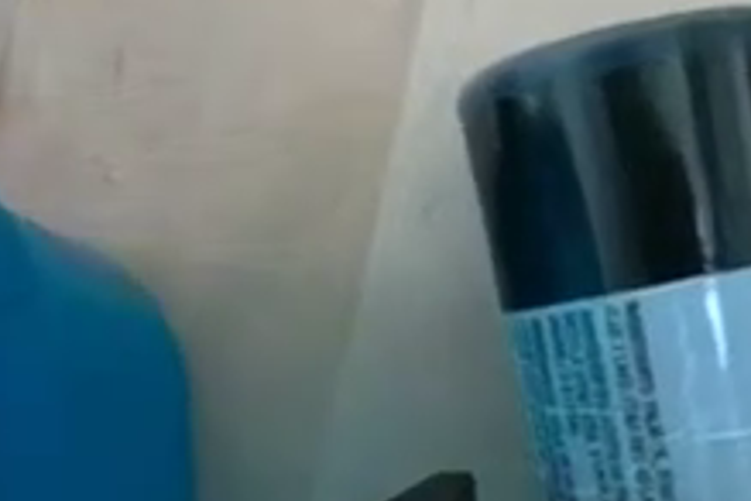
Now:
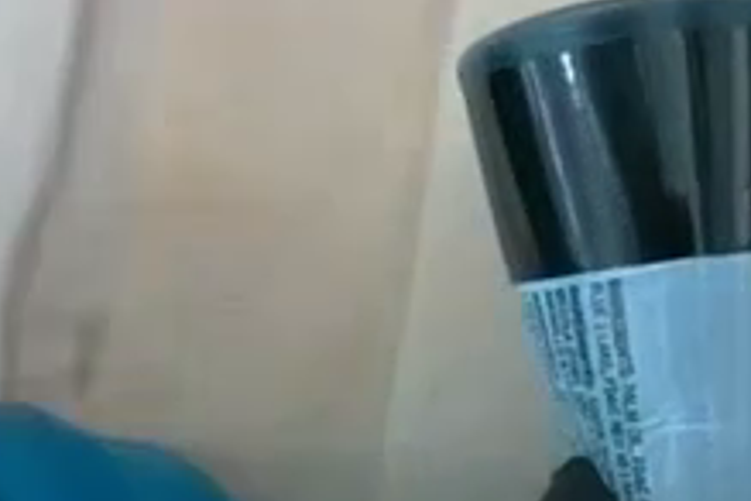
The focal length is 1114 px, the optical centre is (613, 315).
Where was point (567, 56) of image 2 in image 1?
moved
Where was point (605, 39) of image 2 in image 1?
moved
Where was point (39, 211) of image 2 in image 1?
out of view
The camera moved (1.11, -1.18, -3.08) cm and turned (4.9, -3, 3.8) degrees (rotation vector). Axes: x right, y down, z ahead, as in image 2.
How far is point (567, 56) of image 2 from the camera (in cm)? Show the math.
Same point in image 1: it moved, so can't triangulate
Depth: about 8.9 cm
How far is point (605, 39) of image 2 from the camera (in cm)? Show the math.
Same point in image 1: it moved, so can't triangulate
Depth: about 8.9 cm
